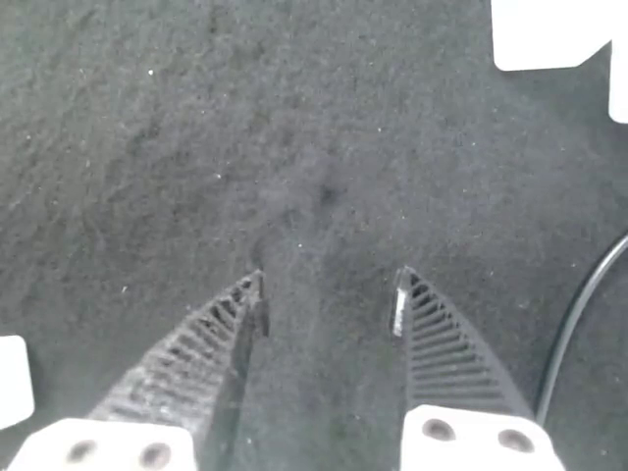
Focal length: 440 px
In this image, the depth of the point at <312, 48> is roughly 16 cm.
The distance of the point at <312, 48> from the point at <497, 250> is about 9 cm.
Relative to the camera, the point at <140, 314> sits at a depth of 16 cm.
The point at <131, 119> appears at a camera distance of 16 cm.
Comparing the point at <170, 17> and the point at <571, 326>, the smaller distance from the camera belongs to the point at <571, 326>.
The depth of the point at <394, 146> is 15 cm.
